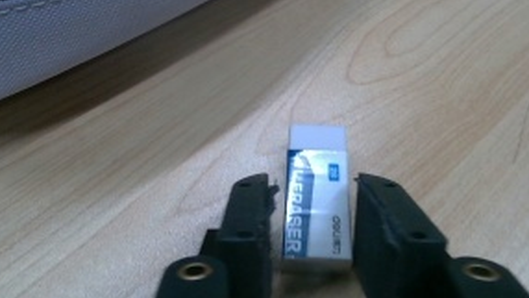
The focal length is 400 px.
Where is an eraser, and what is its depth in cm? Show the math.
Location: (315, 243)
Opposite edges: (285, 198), (348, 198)
Apparent size = 348 − 285 = 63 px
True size ≈ 1.5 cm
Distance from the camera = focal length × true size / apparent size = 400 × 1.5 / 63 = 9.5 cm
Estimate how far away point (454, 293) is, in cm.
6.3
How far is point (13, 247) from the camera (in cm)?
11.2
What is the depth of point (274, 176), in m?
0.114
